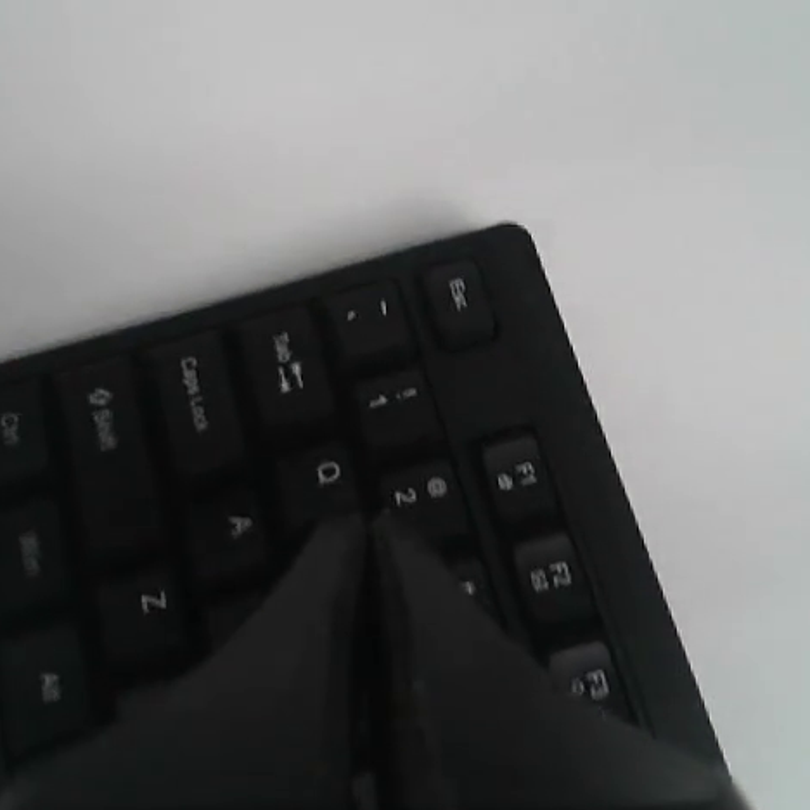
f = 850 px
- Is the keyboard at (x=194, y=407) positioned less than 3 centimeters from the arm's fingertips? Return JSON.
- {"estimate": false}
